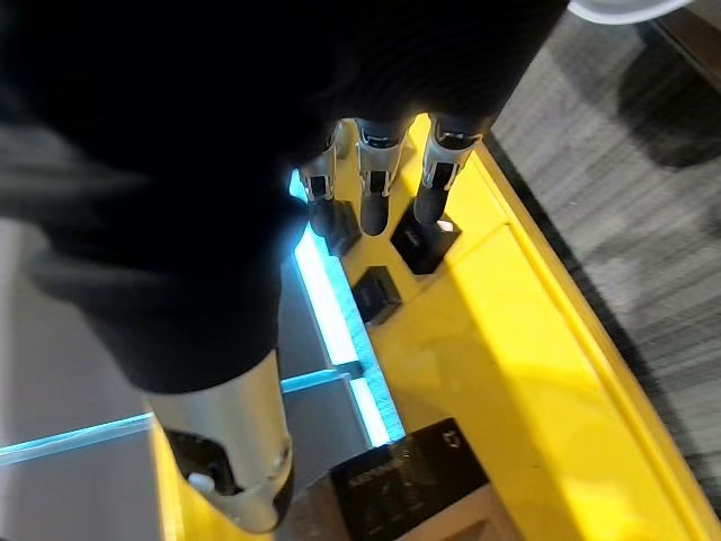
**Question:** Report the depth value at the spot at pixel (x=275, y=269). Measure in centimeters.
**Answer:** 7 centimeters

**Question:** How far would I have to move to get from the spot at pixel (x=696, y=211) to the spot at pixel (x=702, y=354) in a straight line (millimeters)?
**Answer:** 195 millimeters

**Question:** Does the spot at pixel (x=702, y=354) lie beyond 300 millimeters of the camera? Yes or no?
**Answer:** yes

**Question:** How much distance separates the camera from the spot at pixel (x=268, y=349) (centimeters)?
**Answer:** 8 centimeters

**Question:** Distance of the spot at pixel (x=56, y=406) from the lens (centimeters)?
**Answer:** 79 centimeters

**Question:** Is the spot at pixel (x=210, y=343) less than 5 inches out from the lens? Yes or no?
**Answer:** yes

